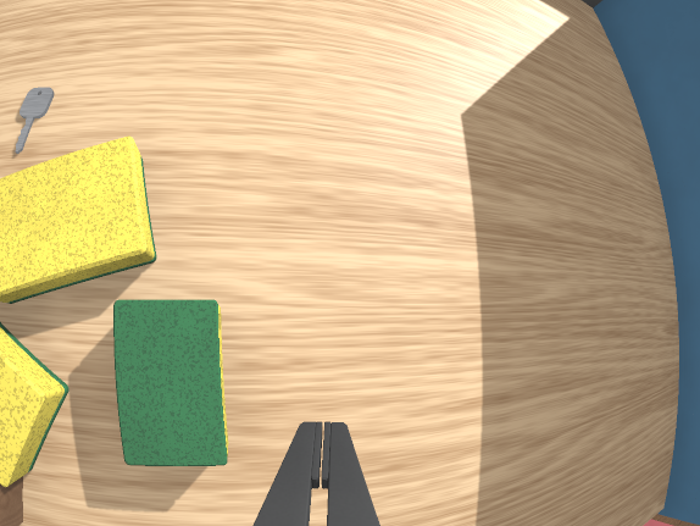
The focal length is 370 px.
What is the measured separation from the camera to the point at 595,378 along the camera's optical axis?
0.30 metres

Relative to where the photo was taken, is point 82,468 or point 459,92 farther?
point 459,92

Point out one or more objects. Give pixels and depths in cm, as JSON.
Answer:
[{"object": "sponge", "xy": [170, 382], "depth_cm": 16.6}, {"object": "key", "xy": [33, 110], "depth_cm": 19.1}]

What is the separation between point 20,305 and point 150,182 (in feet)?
0.40

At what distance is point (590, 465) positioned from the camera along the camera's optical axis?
28.3 centimetres

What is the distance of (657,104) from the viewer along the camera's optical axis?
396 millimetres

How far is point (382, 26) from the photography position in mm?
298

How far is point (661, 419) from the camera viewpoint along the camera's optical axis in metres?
0.33

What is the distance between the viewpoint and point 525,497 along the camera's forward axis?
10.01 inches

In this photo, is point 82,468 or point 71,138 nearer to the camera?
point 82,468

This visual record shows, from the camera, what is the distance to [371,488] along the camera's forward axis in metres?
0.22

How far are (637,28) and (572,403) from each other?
0.59 m

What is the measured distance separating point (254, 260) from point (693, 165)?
0.56m

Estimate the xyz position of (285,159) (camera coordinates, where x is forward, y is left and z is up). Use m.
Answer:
(0.246, 0.043, 0.071)

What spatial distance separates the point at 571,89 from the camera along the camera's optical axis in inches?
14.70

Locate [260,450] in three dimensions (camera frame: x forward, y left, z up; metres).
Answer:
(0.206, 0.055, -0.115)

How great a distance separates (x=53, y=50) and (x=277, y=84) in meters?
0.20

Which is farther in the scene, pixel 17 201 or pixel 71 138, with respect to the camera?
pixel 71 138
